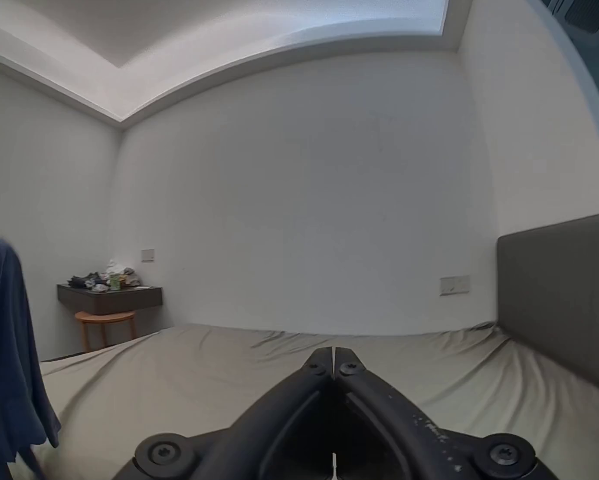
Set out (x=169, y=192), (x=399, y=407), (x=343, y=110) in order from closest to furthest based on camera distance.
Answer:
(x=399, y=407) → (x=343, y=110) → (x=169, y=192)

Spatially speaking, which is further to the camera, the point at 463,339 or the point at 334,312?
the point at 334,312

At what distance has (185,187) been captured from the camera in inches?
67.69

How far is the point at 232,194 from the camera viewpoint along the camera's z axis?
5.166 feet

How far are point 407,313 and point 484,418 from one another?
823mm

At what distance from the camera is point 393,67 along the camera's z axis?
131.0cm

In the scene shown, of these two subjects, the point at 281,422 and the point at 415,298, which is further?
the point at 415,298

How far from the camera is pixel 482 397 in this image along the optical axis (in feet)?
1.518

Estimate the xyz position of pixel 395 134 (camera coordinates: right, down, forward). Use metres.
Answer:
(0.543, -0.625, 1.280)

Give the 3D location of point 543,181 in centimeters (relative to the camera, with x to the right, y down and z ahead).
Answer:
(94.8, -24.4, 61.9)

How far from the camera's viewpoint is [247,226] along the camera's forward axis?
59.81 inches

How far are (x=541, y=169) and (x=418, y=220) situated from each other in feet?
2.274

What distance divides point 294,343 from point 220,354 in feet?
1.243

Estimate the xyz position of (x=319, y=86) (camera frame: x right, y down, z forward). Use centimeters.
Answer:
(9.8, -103.7, 145.8)

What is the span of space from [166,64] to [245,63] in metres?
1.106

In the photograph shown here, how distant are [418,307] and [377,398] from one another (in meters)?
1.298

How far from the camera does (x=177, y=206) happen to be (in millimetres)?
1731

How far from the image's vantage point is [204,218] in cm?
163.6

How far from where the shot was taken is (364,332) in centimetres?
125.1

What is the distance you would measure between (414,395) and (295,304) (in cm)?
88.8

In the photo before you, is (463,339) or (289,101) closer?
(463,339)

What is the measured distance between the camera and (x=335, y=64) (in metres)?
1.438

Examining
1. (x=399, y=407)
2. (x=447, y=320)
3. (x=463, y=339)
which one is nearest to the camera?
(x=399, y=407)
